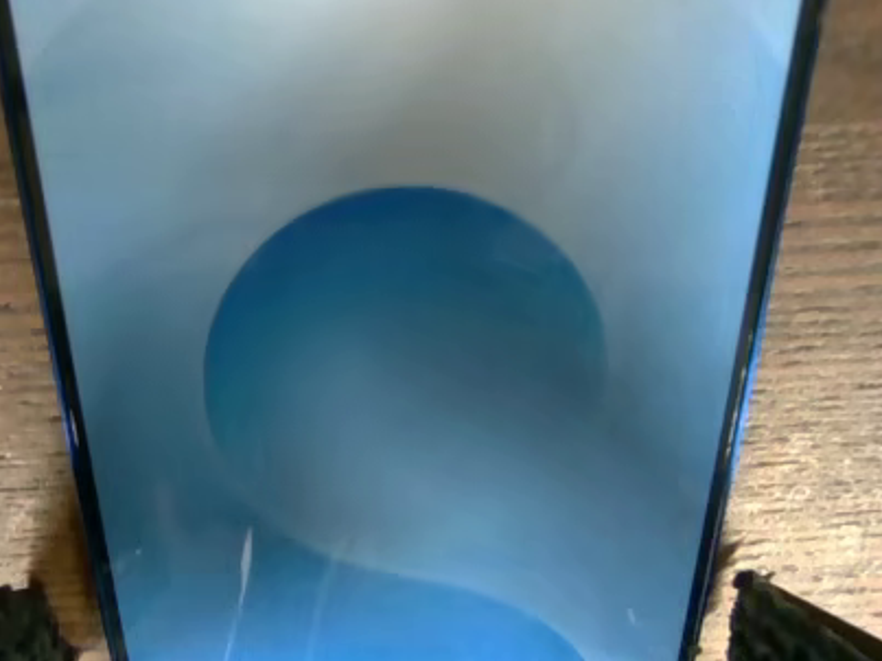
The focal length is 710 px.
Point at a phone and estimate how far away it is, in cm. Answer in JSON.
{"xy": [405, 193], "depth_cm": 7.4}
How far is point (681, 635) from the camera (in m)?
0.098
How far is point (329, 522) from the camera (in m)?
0.087
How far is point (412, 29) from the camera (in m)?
0.068
